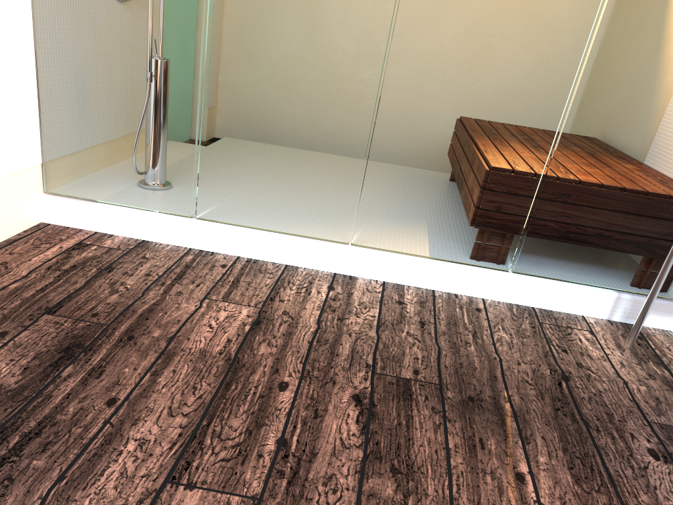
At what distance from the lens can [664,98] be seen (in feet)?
6.85

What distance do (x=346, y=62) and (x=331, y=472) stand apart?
1486 mm

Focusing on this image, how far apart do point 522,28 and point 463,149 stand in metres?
0.46

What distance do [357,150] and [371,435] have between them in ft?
3.89

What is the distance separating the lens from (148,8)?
2.18 meters

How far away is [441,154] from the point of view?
2.26 m

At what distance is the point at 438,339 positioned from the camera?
6.82ft

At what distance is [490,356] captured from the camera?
6.63ft

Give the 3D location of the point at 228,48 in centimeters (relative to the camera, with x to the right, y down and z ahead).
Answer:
(-41, -86, 220)

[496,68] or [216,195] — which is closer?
[496,68]

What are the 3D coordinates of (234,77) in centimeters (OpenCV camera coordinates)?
(-39, -76, 224)

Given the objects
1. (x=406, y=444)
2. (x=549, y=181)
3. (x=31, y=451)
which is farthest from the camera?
(x=549, y=181)

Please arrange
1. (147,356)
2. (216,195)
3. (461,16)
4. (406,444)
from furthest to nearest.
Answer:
(216,195) > (461,16) > (147,356) > (406,444)

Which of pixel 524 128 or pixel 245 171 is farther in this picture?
pixel 245 171

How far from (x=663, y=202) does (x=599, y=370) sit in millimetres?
728

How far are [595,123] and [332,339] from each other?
125cm

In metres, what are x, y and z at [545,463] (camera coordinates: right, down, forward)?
(0.55, 0.50, 1.54)

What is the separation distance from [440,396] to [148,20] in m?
1.73

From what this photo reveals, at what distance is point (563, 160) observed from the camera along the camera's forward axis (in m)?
2.22

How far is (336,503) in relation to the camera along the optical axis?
1.31 meters

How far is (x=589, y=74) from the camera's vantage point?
6.85ft

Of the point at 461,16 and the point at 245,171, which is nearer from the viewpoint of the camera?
the point at 461,16

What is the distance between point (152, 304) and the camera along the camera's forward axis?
2016 mm
